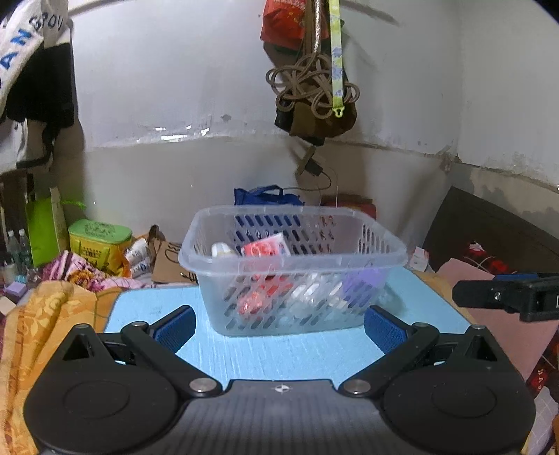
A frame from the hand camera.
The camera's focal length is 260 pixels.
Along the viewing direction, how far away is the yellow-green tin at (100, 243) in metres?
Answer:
Around 0.826 meters.
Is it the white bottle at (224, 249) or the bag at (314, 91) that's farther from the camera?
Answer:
The bag.
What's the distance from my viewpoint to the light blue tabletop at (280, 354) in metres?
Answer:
Around 0.309 meters.
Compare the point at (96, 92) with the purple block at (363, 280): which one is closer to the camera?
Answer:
The purple block at (363, 280).
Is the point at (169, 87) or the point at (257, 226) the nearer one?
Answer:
The point at (257, 226).
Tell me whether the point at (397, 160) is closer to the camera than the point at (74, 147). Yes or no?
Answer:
No.
